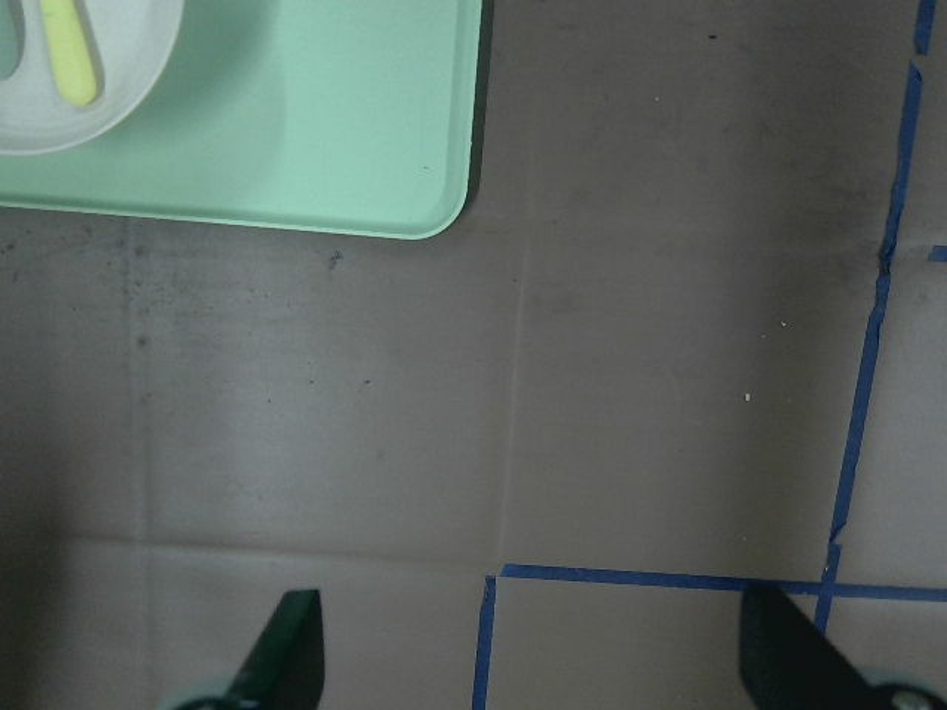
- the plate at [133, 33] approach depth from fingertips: 272 mm.
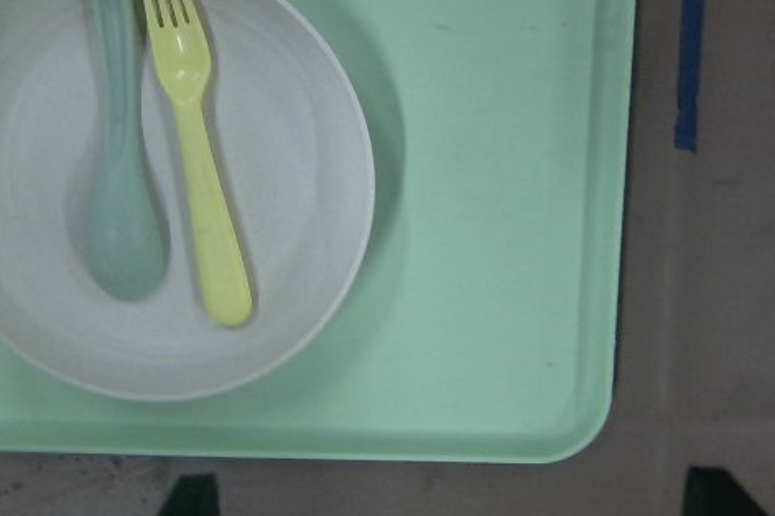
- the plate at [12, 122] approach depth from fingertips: 196 mm.
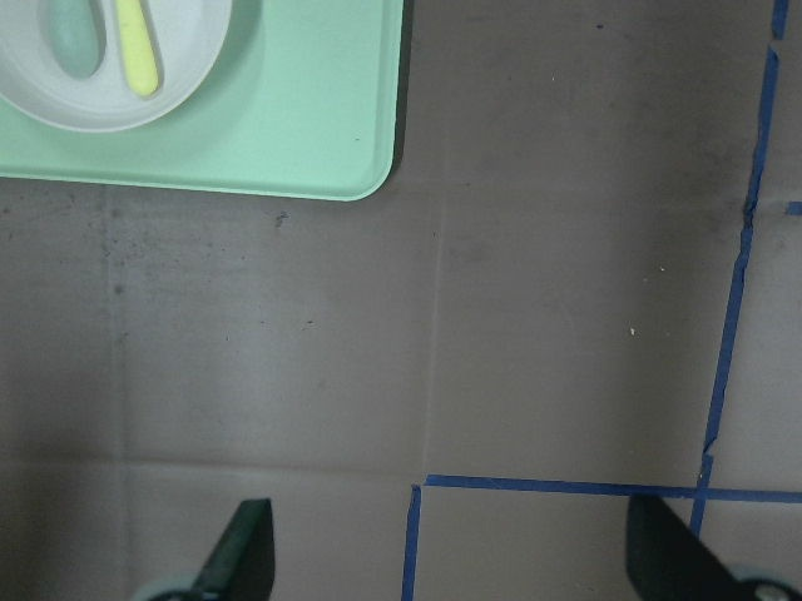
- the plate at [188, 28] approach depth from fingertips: 271 mm.
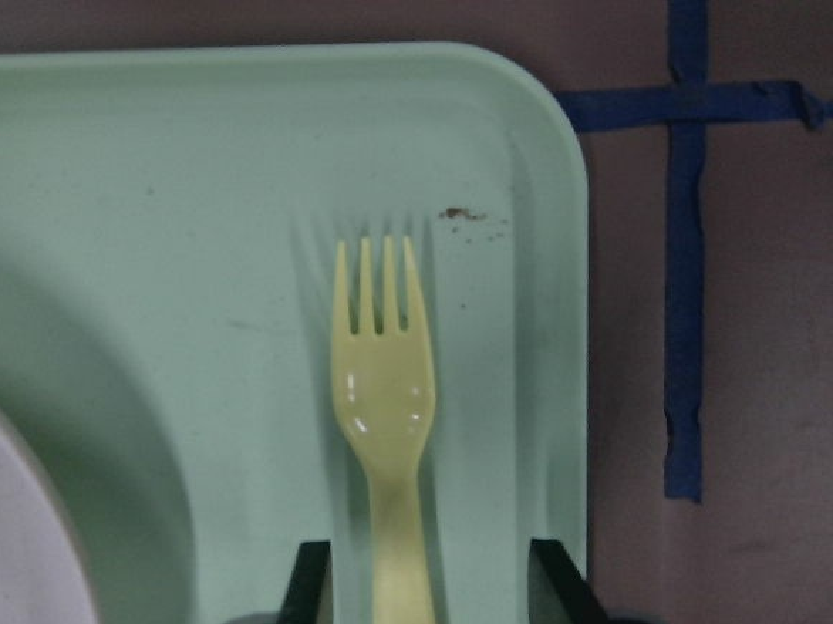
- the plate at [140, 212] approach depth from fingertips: 9 mm.
